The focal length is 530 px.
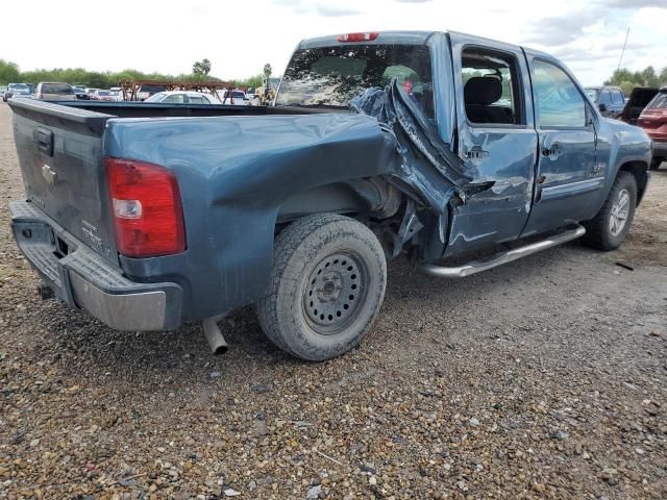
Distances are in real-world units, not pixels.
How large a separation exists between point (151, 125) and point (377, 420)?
1.71 m

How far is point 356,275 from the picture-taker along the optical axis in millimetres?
3150

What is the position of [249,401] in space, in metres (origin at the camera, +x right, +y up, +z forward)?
(-0.43, -0.78, 2.72)

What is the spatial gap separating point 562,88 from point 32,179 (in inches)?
158

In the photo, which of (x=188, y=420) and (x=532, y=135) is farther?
(x=532, y=135)

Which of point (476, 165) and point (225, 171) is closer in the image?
point (225, 171)

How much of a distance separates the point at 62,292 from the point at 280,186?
1.18 metres

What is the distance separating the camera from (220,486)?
7.06ft

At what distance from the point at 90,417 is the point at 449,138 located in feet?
8.23

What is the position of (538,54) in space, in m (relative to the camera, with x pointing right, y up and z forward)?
(1.61, 1.53, 4.17)

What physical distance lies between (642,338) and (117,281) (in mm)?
3315

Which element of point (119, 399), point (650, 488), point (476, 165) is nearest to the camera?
point (650, 488)

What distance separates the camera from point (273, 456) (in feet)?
7.68

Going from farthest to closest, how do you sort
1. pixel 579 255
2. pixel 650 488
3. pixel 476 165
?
pixel 579 255 → pixel 476 165 → pixel 650 488

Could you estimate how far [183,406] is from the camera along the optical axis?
2.65 m

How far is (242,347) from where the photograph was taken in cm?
323

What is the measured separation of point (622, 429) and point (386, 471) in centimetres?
123

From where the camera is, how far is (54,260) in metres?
2.84

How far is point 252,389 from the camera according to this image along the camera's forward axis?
2.83 metres

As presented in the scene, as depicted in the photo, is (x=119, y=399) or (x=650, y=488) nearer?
(x=650, y=488)

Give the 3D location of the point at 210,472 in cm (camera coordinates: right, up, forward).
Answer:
(-52, -93, 222)

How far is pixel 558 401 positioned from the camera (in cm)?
280

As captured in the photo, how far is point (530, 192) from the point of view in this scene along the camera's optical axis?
3.99m
